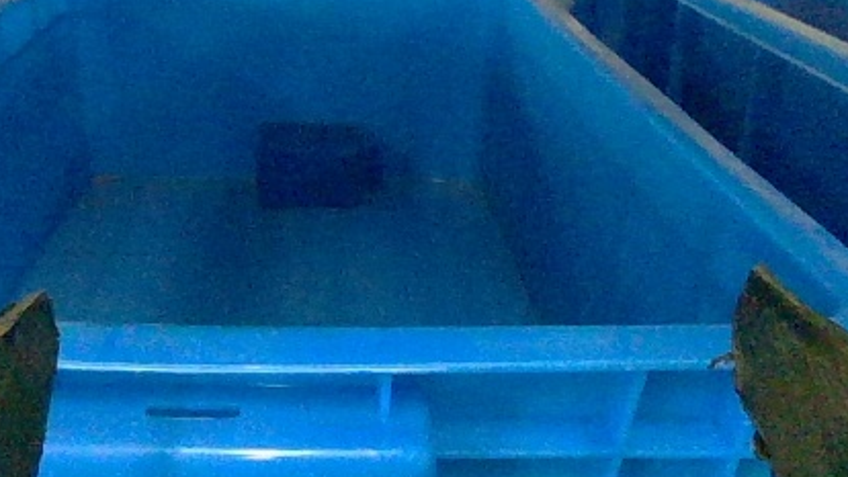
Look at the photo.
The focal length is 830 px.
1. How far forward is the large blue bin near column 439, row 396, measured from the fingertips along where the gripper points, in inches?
2.0 inches
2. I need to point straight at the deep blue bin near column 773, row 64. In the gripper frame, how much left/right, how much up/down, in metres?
0.224 metres right; 0.109 metres down
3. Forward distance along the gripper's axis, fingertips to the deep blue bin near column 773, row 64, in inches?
12.0 inches
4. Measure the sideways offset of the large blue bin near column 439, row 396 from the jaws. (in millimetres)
18 millimetres right
